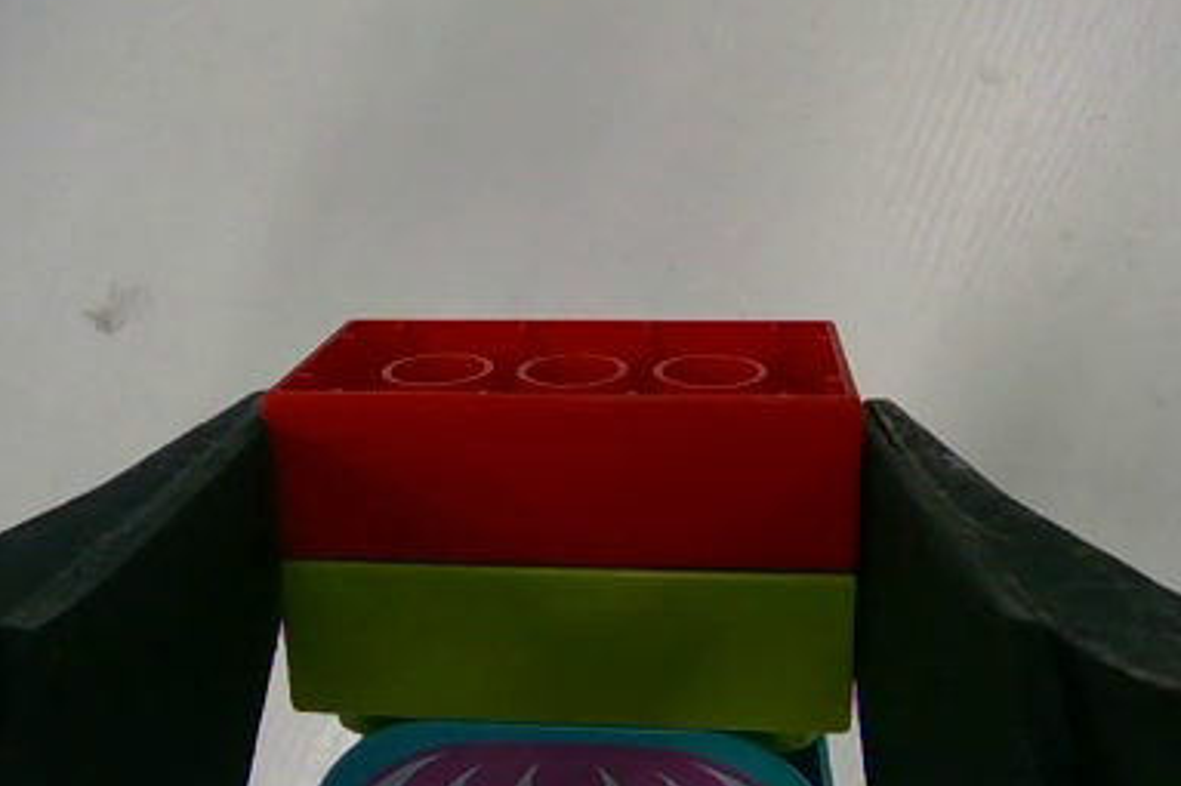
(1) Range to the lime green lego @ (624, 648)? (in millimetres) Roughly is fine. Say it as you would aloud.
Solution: One hundred thirty millimetres
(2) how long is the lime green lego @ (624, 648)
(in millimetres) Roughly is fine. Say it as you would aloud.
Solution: Sixty-two millimetres
